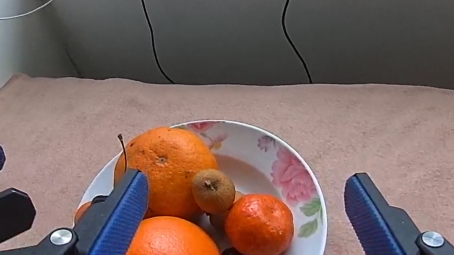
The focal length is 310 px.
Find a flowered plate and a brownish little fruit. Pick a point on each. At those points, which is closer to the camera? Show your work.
Flowered plate: at (292, 174), depth ~ 20.5 cm
Brownish little fruit: at (212, 190), depth ~ 17.0 cm
Depths: 17.0 < 20.5
Answer: brownish little fruit
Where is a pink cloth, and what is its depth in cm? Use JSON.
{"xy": [443, 153], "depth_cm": 21.6}
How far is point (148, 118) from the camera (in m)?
0.32
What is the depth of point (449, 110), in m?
0.25
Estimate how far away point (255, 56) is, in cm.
46.1
